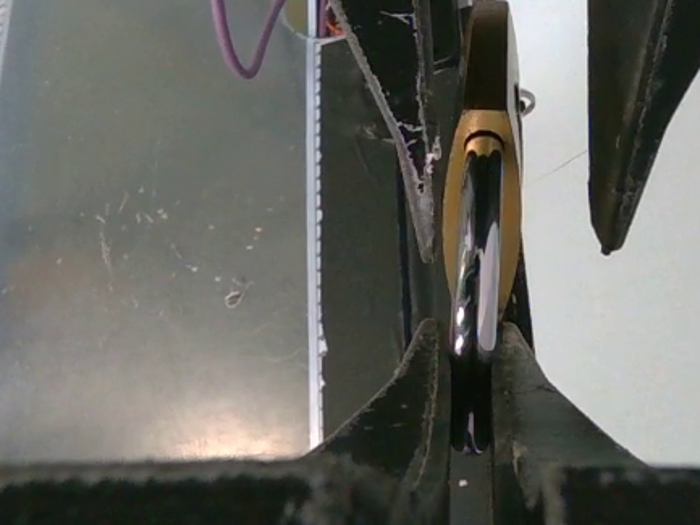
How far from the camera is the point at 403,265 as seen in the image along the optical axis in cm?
42.7

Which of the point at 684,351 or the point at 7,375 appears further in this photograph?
the point at 7,375

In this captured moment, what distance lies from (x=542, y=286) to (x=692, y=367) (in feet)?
0.303

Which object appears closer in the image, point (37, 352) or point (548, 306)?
point (548, 306)

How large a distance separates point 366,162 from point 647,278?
19.7 centimetres

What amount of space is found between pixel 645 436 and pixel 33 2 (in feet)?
2.214

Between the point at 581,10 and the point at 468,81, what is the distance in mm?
320

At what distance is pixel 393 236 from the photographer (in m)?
0.434

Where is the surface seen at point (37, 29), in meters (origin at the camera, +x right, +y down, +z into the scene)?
(-0.282, -0.216, 0.699)

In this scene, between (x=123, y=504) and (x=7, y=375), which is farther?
(x=7, y=375)

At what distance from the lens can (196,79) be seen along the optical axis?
570 millimetres

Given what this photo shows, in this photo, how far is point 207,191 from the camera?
529mm

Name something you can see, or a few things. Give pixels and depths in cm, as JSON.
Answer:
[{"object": "chrome shackle", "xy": [476, 286], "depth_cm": 11.7}]

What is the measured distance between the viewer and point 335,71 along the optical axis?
19.50 inches

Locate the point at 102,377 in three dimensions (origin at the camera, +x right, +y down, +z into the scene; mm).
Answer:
(-171, 81, 534)

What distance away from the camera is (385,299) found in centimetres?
42.7

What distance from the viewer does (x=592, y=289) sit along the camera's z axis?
0.366 metres

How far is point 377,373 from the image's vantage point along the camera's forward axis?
41.6 cm
